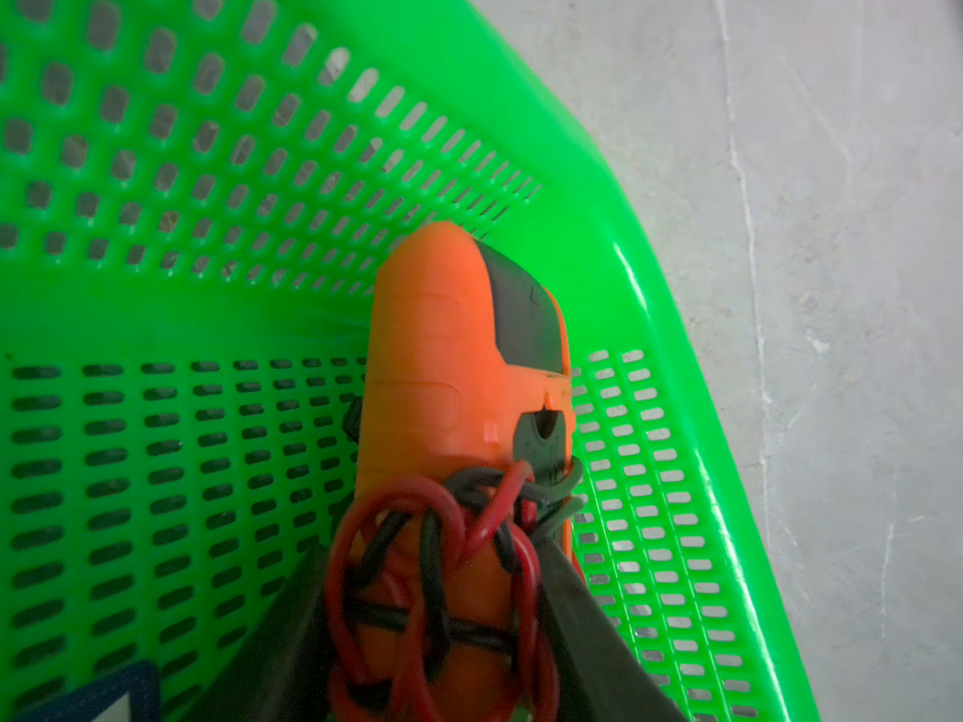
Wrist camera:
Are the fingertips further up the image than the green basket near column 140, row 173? No.
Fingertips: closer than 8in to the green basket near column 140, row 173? Yes.
